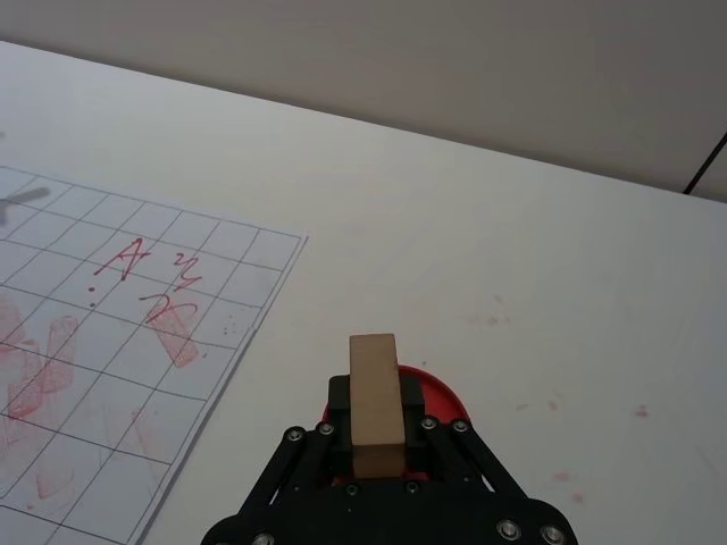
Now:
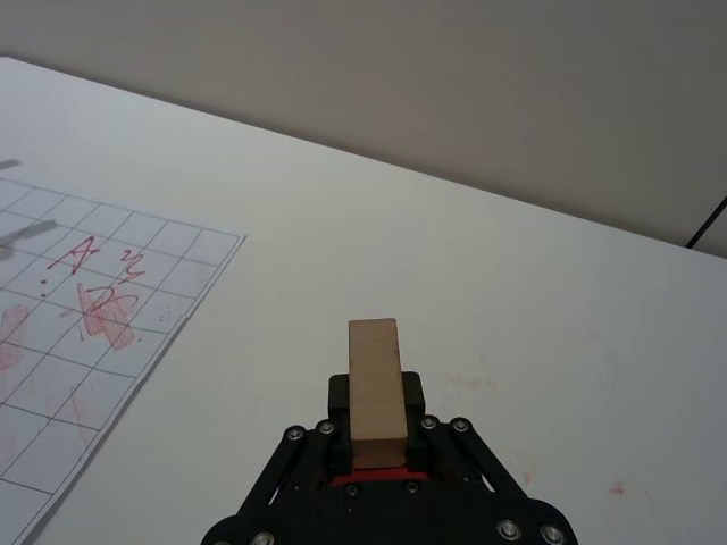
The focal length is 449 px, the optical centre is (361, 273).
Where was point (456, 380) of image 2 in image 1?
[472, 322]
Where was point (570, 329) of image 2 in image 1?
[579, 271]
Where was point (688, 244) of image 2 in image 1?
[686, 190]
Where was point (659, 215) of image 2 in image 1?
[655, 161]
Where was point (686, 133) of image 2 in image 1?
[682, 73]
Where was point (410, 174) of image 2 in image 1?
[407, 134]
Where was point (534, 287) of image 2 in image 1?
[540, 234]
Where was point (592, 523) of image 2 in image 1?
[620, 446]
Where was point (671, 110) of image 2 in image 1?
[667, 50]
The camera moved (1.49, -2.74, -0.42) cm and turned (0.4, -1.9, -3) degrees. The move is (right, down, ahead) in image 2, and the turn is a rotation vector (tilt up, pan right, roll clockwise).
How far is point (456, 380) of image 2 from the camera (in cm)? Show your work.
Match in image 1: (472, 322)
Lens distortion: small
Corrected for the turn = (472, 322) rotated by (-0.4, 1.9, 3) degrees = (485, 332)
Shift in y = 332 − 380 = -48 px
Pixels from centre = 332 − 273 = 59 px
Depth = (focal length × move down − pixels from centre × move ahead) / shift = (449 × (-2.74) − 59 × (-0.42)) / (-48) = (-1230.26 − (-24.78)) / (-48) = -1205.48 / (-48) = 25.1 cm
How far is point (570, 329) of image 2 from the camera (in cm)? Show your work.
Match in image 1: (579, 271)
Lens distortion: small
Corrected for the turn = (579, 271) rotated by (-0.4, 1.9, 3) degrees = (597, 286)
Shift in y = 286 − 329 = -43 px
Pixels from centre = 286 − 273 = 13 px
Depth = (focal length × move down − pixels from centre × move ahead) / shift = (449 × (-2.74) − 13 × (-0.42)) / (-43) = (-1230.26 − (-5.46)) / (-43) = -1224.8 / (-43) = 28.5 cm
